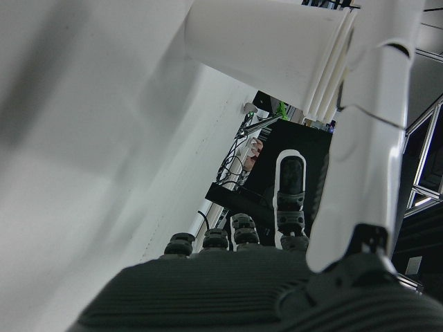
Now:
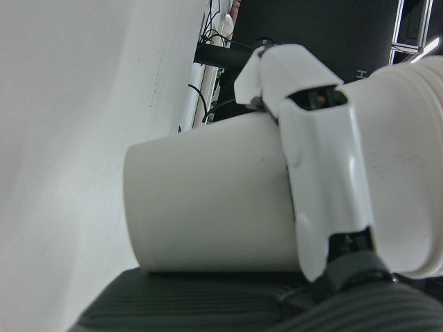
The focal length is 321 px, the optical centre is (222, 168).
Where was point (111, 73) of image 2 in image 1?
[92, 264]
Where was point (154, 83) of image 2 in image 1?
[145, 248]
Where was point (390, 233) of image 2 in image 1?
out of view
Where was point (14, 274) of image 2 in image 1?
out of view
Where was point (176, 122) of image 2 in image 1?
hidden
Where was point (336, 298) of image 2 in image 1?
on the gripper
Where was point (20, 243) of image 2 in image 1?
out of view
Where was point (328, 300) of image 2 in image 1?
on the gripper
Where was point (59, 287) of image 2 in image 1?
out of view
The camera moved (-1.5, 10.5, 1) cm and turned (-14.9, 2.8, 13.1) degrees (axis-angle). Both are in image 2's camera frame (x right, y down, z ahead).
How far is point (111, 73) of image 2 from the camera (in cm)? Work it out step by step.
Same point in image 1: (92, 264)
Lens distortion: small
With the camera's turn undone = (92, 264) rotated by (14.9, -2.8, -13.1) degrees = (96, 207)
Shift in y = 207 - 73 = 134 px
Pixels from centre = 207 - 168 = 39 px
Depth = (focal length × move down - pixels from centre × move ahead) / shift = (321 × 10.5 - 39 × 1) / 134 = (3370.5 - 39) / 134 = 3331.5 / 134 = 24.9 cm
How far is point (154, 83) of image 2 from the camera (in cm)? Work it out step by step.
Same point in image 1: (145, 248)
Lens distortion: small
With the camera's turn undone = (145, 248) rotated by (14.9, -2.8, -13.1) degrees = (142, 181)
Shift in y = 181 - 83 = 98 px
Pixels from centre = 181 - 168 = 13 px
Depth = (focal length × move down - pixels from centre × move ahead) / shift = (321 × 10.5 - 13 × 1) / 98 = (3370.5 - 13) / 98 = 3357.5 / 98 = 34.3 cm
